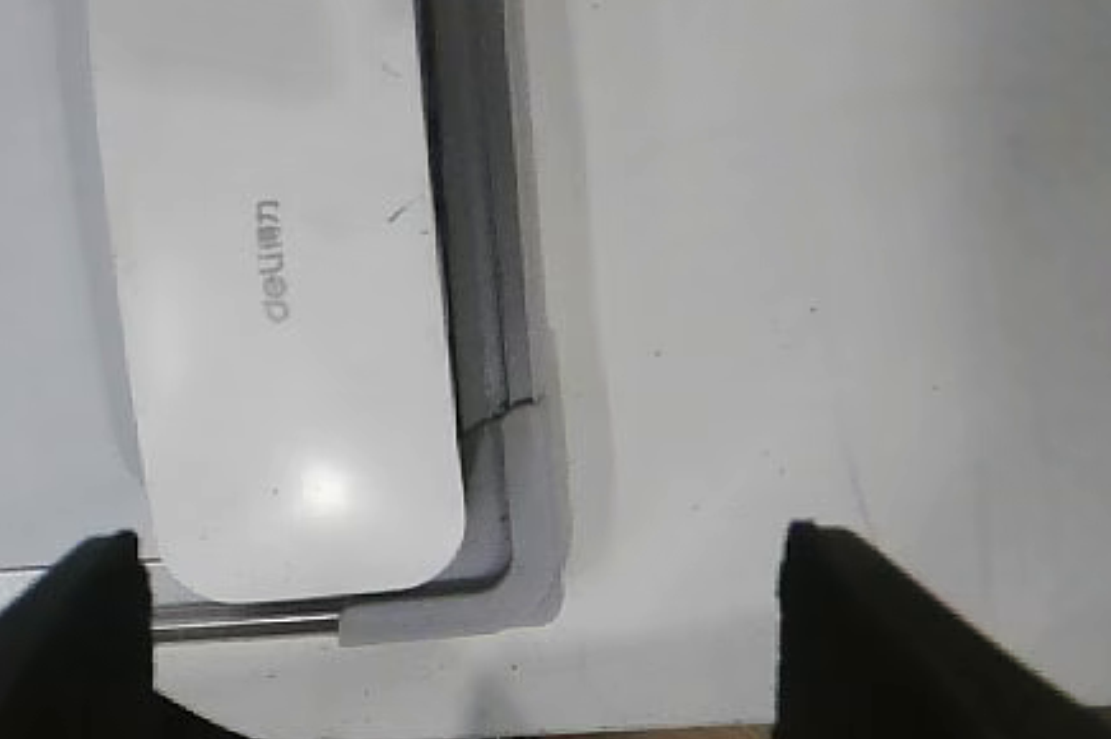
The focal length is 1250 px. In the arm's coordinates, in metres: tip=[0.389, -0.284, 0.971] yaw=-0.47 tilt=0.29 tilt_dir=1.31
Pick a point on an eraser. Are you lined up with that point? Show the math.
Eraser: at (279, 286)
Going straight down, the gripper lands at: (485, 374)
Gap right in the picture ~ -0.038 m
Gap up in the picture ~ 0.021 m
Picture right, in the arm's axes = (cos(yaw), sin(yaw)) = (cos(-0.47), sin(-0.47)) = (0.892, -0.453)
Picture up, in the arm's axes = (-sin(yaw), cos(yaw)) = (0.453, 0.892)
Move = gap right * picture right + gap up * picture up = -0.038 * (0.892, -0.453) + 0.021 * (0.453, 0.892) = (-0.024, 0.036) m
New position = tip + move = (0.389, -0.284) + (-0.024, 0.036) = (0.365, -0.248) m
Distance to move = sqrt((-0.024)**2 + 0.036**2) = 0.043 m
Lined up (within 0.02 m)? 0.043 >= 0.02, so no
